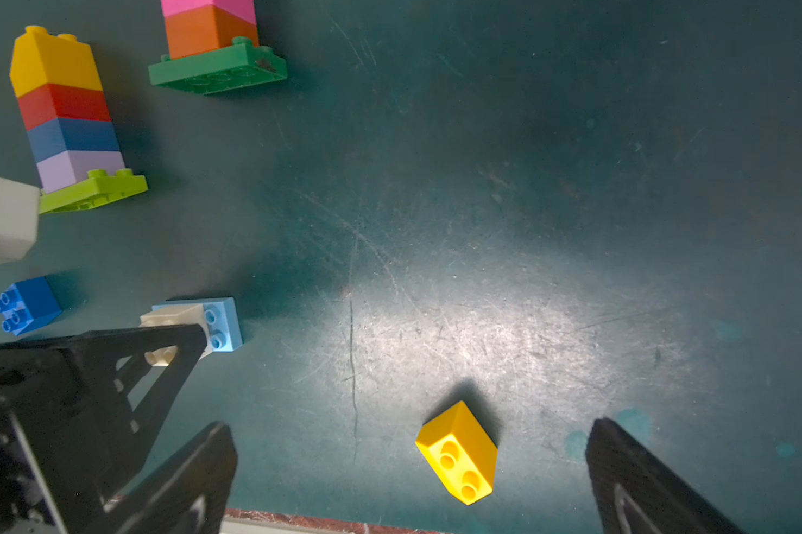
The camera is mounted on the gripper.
Is my end effector aligned on the yellow brick near (x=454, y=443) inside 4 centimeters? no
How far do the fingertips need to slide left or right to match up with the blue brick near (x=27, y=305)? left: 29.4 centimeters
Tool tip moves 10 centimeters along its heading. Still short of the blue brick near (x=27, y=305) afterwards? yes
